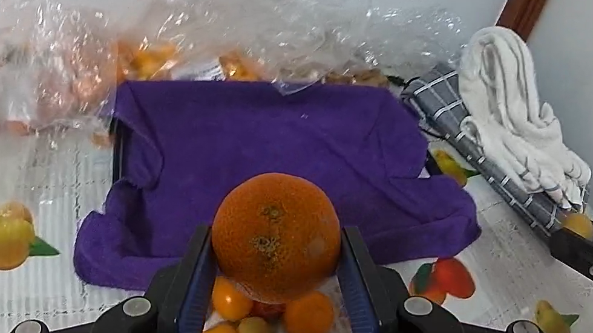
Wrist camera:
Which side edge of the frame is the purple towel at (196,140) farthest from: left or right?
Right.

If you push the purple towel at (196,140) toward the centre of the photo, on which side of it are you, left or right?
Left.

